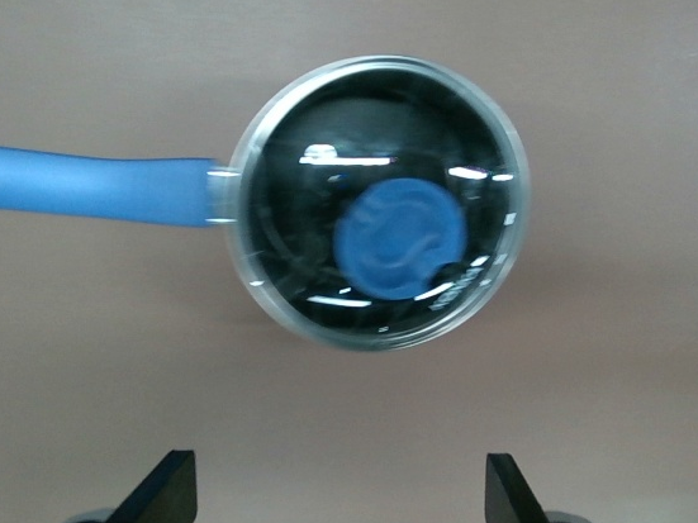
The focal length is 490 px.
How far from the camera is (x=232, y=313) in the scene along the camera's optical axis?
37.7 centimetres

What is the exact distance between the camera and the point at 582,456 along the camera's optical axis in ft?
1.524

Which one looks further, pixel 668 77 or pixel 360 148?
pixel 668 77

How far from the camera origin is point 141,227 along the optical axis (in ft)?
1.147

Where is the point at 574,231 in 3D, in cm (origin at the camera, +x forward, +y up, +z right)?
(39.3, 2.5, 18.5)

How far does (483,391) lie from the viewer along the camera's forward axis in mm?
427

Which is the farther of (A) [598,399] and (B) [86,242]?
(A) [598,399]

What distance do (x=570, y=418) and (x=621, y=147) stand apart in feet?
0.818

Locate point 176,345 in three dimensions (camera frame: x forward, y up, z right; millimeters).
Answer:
(378, -64, -131)

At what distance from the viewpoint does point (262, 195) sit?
0.908 feet

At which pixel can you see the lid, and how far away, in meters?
[302,208], 0.279 meters

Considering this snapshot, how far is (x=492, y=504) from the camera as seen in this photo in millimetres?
139

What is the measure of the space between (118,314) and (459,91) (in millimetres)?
282

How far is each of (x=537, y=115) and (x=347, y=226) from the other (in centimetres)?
20.8

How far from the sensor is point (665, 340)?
437 millimetres

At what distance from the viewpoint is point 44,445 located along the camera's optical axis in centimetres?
38.9

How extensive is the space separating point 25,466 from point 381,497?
0.972 feet
